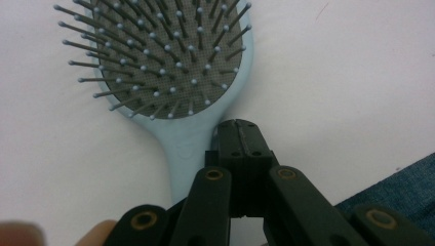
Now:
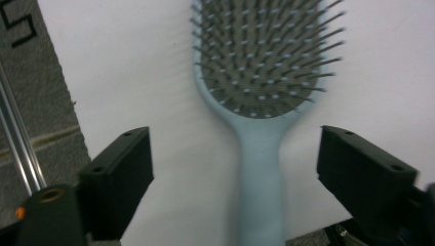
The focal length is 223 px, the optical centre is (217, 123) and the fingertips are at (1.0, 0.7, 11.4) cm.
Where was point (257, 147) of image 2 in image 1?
[181, 153]
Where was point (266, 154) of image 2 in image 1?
[193, 160]
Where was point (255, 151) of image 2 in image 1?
[180, 158]
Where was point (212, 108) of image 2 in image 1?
[128, 117]
